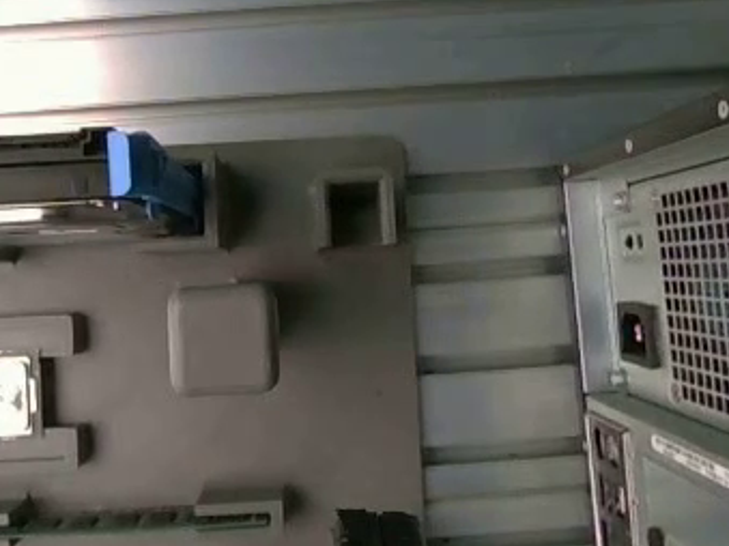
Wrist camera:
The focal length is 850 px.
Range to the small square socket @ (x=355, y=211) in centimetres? About 35.7 centimeters
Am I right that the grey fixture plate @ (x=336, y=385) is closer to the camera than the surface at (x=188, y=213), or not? Nope
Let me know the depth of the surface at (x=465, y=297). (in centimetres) About 37.9 centimeters
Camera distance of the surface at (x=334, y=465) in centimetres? About 37.1 centimeters
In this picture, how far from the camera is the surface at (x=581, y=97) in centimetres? About 38.1 centimeters
